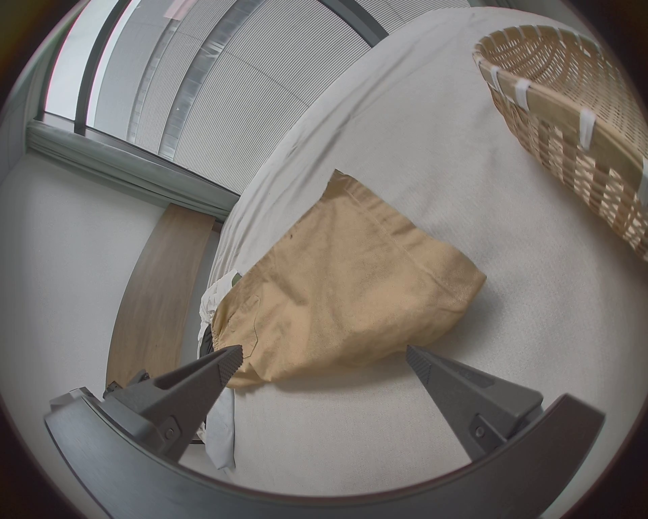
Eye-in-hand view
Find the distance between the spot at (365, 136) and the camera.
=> 25.0 centimetres
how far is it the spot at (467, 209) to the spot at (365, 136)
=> 22.1 centimetres
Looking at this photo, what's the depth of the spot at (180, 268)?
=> 90.4 centimetres
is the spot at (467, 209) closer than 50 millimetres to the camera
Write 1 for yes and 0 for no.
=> 0
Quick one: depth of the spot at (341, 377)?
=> 15.3 centimetres
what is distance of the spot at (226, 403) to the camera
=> 32.1 centimetres
